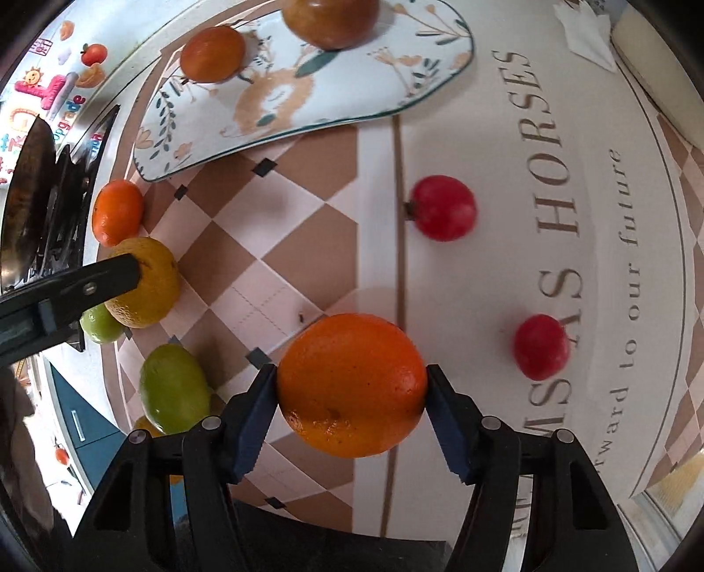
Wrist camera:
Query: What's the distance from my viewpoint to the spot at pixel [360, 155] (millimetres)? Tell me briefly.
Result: The spot at pixel [360, 155] sits about 135 mm away.
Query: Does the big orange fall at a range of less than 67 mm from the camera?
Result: No
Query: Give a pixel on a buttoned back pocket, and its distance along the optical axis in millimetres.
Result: I can't tell, because I don't see any buttoned back pocket.
